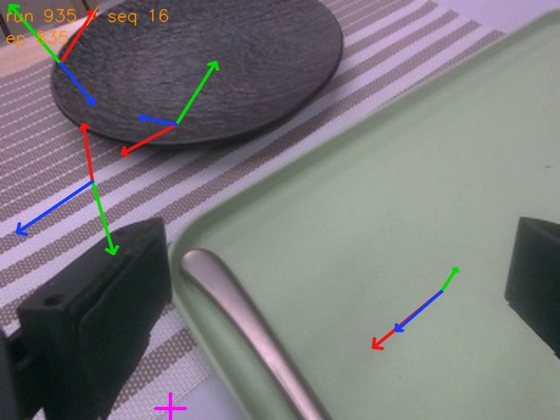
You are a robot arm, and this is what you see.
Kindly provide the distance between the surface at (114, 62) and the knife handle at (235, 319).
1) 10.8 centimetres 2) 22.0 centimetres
2)
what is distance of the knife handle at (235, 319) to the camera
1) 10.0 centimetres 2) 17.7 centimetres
2)
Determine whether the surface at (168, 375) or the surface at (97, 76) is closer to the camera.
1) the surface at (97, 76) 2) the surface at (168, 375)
2)
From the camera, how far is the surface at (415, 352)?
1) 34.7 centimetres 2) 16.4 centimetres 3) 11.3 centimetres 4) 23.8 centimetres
2)
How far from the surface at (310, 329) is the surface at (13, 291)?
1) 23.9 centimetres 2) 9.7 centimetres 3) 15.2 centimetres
3)
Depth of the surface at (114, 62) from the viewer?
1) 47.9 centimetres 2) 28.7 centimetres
2)
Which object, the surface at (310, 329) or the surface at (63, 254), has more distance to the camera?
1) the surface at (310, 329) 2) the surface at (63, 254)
2)
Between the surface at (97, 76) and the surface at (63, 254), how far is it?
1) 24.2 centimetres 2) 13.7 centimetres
2)
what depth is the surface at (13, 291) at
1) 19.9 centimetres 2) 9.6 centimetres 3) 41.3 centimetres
1)
